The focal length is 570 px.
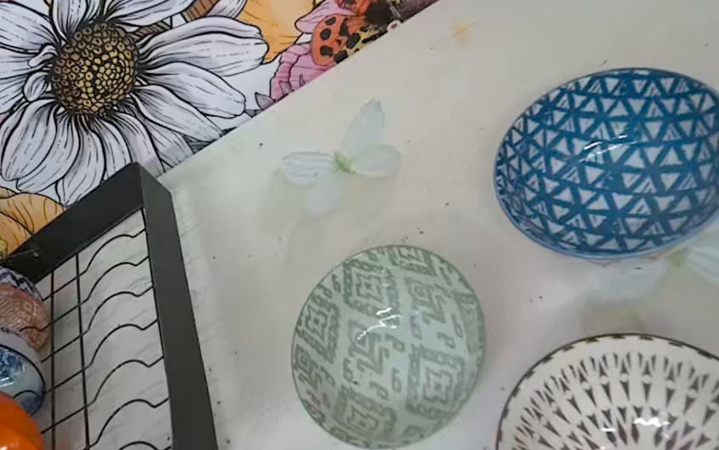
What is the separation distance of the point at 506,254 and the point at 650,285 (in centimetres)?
8.2

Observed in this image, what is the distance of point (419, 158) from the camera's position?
48.1 cm

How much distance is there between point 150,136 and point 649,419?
1.628ft

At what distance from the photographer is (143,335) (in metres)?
0.477

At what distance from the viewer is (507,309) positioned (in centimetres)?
39.6

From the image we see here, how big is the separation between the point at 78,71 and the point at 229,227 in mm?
208

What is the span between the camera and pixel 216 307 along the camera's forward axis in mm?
487

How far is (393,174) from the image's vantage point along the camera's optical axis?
484mm

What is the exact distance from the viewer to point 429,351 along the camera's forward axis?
39.7cm

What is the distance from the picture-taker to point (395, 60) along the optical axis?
54.7 centimetres

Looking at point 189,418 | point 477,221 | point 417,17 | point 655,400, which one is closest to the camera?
point 655,400

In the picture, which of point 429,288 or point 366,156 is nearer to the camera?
point 429,288

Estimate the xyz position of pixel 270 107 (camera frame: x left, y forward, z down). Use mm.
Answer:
(97, 590, -113)

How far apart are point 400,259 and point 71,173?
0.419m

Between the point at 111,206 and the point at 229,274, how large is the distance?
156 millimetres

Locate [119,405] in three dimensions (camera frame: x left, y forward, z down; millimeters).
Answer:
(204, 452, 143)

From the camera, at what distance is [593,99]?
388mm

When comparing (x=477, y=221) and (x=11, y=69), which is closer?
(x=477, y=221)

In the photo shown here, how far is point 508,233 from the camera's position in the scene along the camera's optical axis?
1.385 ft

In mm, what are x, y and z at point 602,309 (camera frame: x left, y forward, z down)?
(-138, 376, 47)

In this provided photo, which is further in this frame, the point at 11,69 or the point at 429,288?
the point at 11,69

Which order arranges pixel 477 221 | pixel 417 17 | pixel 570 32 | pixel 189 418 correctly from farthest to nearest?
pixel 417 17, pixel 570 32, pixel 477 221, pixel 189 418

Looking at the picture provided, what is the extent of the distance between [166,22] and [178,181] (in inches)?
6.14
